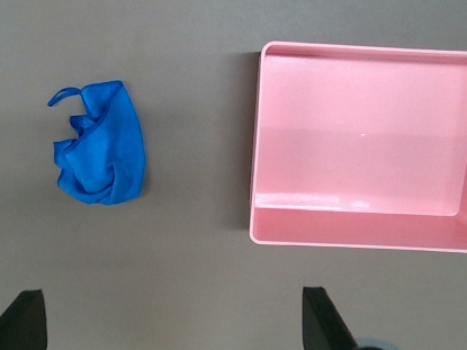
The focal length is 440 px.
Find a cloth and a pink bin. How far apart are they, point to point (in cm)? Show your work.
Cloth: at (101, 163), depth ≈ 57.5 cm
Pink bin: at (392, 147), depth ≈ 60.5 cm
Difference in the image plane ≈ 39.8 cm
Depth difference = 60.5 - 57.5 = 3.0 cm
Straight-line distance = √(difference in the image plane² + depth difference²) = √(39.8² + 3.0²) = 39.9 cm
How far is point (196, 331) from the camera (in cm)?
66.8
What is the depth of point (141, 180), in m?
0.602
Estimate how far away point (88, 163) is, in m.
0.572
